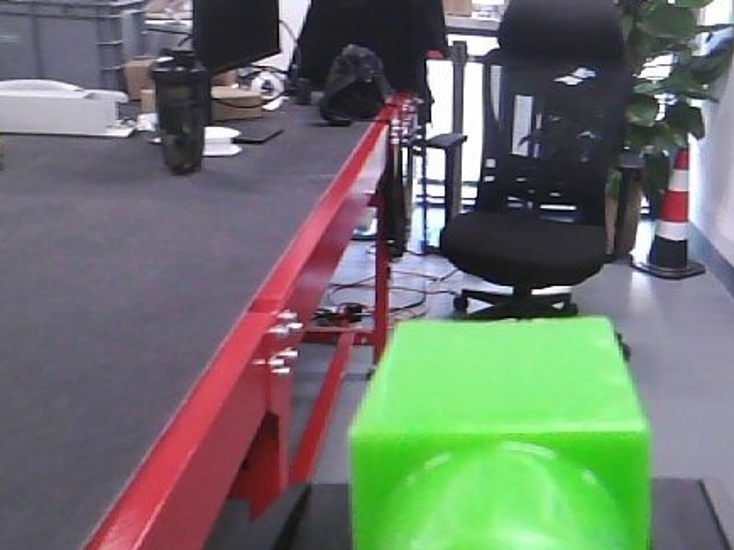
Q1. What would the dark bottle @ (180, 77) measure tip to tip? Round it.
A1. 20 cm

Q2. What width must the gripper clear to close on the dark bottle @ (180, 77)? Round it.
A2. 9 cm

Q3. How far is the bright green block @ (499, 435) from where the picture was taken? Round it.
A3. 9 cm

